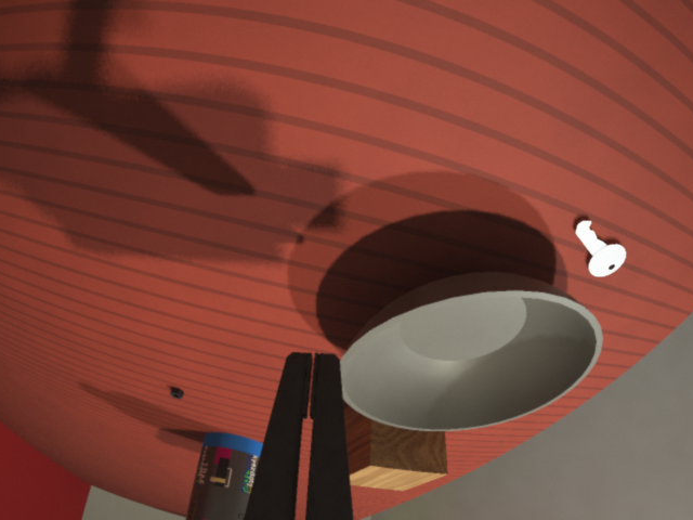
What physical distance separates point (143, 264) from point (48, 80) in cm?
9.6

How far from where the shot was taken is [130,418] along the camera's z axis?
331 millimetres

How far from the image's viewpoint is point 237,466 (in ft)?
0.959

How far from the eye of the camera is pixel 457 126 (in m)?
0.109

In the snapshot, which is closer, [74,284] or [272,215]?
[272,215]

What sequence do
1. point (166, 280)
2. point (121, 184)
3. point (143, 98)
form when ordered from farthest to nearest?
1. point (166, 280)
2. point (121, 184)
3. point (143, 98)

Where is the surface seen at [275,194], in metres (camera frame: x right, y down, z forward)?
(-0.026, -0.024, 0.132)

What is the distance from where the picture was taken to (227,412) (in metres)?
0.275

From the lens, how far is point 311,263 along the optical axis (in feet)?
0.506

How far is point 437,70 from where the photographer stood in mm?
97

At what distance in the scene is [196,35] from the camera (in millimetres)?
92

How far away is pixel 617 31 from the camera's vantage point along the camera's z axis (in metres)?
0.078

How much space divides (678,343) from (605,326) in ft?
1.517

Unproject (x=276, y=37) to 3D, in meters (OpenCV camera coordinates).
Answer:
(-0.020, -0.064, 0.093)

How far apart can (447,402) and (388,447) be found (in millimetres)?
43

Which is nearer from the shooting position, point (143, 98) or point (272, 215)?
point (143, 98)
